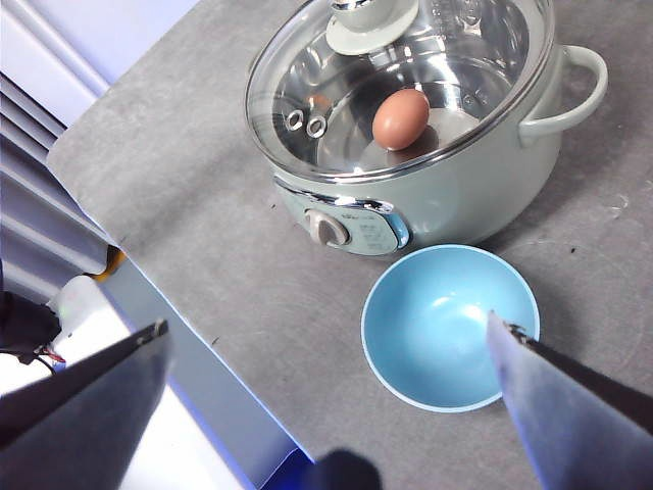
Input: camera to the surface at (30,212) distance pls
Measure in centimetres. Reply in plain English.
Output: The range from the camera to the surface at (30,212) is 144.0 cm.
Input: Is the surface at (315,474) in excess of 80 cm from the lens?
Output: No
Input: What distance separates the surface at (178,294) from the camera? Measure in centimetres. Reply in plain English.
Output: The surface at (178,294) has a depth from the camera of 50.1 cm.
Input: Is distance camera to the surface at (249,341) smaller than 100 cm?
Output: Yes
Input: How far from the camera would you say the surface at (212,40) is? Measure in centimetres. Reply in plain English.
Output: Seen from the camera, the surface at (212,40) lies at a depth of 74.5 cm.
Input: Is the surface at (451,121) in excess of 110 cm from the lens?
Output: No
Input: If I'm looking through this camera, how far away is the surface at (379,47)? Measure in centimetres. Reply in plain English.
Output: The surface at (379,47) is at a depth of 31.8 cm.
